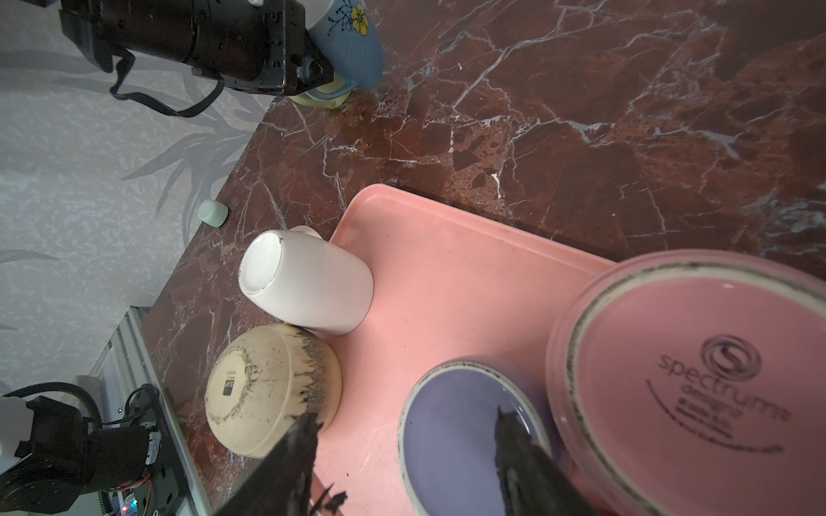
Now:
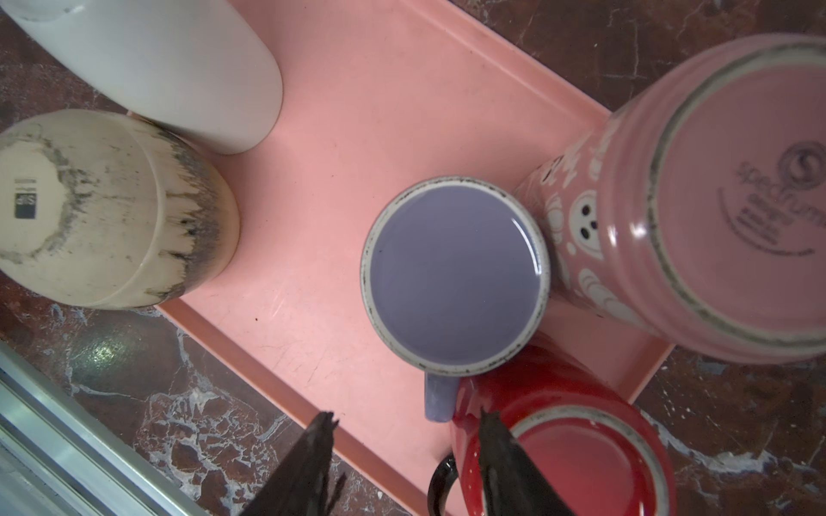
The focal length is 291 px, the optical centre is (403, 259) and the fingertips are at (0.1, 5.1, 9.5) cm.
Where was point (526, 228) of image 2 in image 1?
[520, 404]
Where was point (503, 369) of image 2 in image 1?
out of view
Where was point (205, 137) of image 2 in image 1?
[325, 328]
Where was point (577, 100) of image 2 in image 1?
[603, 265]
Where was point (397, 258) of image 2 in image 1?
[422, 430]
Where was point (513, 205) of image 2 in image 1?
[506, 385]
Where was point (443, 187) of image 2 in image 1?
[451, 371]
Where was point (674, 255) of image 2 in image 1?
[608, 447]
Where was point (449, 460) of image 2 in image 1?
out of view
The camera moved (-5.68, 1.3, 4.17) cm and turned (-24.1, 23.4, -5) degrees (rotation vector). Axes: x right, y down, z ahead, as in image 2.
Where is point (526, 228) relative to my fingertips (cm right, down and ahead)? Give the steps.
In image 1: (520, 404)
Lens distortion: small
Corrected for the turn = (520, 404) rotated by (24.1, -23.4, 5) degrees = (383, 269)
Parallax in x = 383 - 526 = -143 px
Pixels from centre = 383 - 403 = -20 px
Depth = (focal length * move right - pixels from centre * move ahead) / parallax = (291 * (-5.68) - (-20) * 4.17) / (-143) = (-1652.88 - (-83.4)) / (-143) = -1569.48 / (-143) = 11.0 cm
Right of the camera = (x - centre x) * depth / focal length = (526 - 403) * 11.0 / 291 = 4.6 cm
Down from the camera = (y - centre y) * depth / focal length = (228 - 259) * 11.0 / 291 = -1.2 cm
Offset = (right, down, depth) - fingertips = (4.6, -1.2, 11.0) - (0.1, 5.1, 9.5) = (4.5, -6.3, 1.5) cm
Between the fingers? no
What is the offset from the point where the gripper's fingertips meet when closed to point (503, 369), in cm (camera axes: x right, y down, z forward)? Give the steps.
In image 1: out of view, so can't triangulate
Estimated depth ≈ 14.2 cm
Right of the camera ≈ 4.9 cm
Down from the camera ≈ 5.0 cm
Offset = (right, down, depth) - fingertips = (4.9, 5.0, 14.2) - (0.1, 5.1, 9.5) = (4.8, -0.1, 4.7) cm
Between the fingers? no
